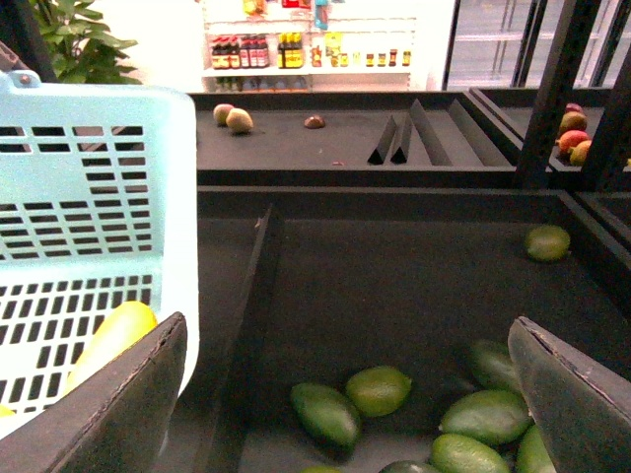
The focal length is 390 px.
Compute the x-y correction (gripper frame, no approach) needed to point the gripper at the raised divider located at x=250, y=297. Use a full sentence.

To center the raised divider located at x=250, y=297 on the tool axis, the gripper moves 9.7 centimetres to the left and 26.0 centimetres down.

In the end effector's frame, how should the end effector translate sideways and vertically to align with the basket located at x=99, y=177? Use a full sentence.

To line the gripper up with the basket located at x=99, y=177 in its own frame, it should move 20.9 centimetres to the left and 6.0 centimetres down.

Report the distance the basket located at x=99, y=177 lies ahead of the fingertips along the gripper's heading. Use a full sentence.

The fingertips would come level with the basket located at x=99, y=177 after a forward move of 26.4 centimetres.

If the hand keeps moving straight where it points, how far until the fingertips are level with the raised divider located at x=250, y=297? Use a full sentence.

The remaining forward travel before the fingers are even with the raised divider located at x=250, y=297 is 34.2 centimetres.

